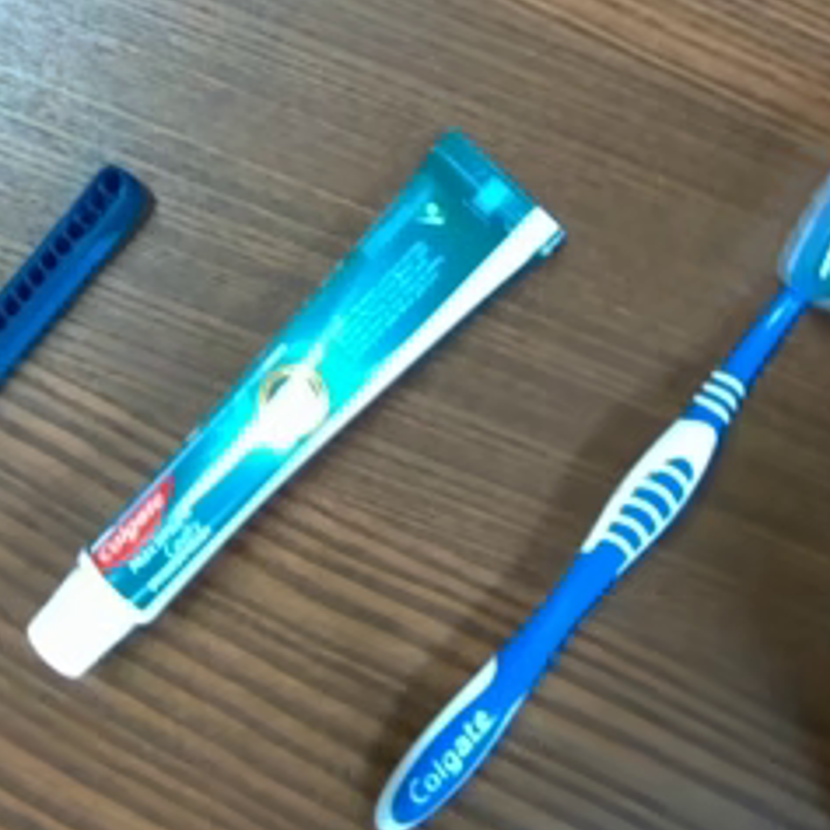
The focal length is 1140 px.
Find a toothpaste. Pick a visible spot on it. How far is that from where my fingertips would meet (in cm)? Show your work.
Where the fingertips would meet: at (312, 679), depth: about 9.5 cm
Toothpaste: at (467, 225), depth: about 25.0 cm
Forward = object depth - fingertip depth = 25.0 - 9.5 = 15.5 cm
Right of the fingertips: about 3.3 cm
Down from the fingertips: about -4.5 cm
Distance = sqrt(forward^2 + right^2 + down^2) = sqrt(15.5^2 + 3.3^2 + (-4.5)^2) = 16.5 cm
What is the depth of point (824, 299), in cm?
24.3
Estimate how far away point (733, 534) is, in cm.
25.9
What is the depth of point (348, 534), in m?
0.261
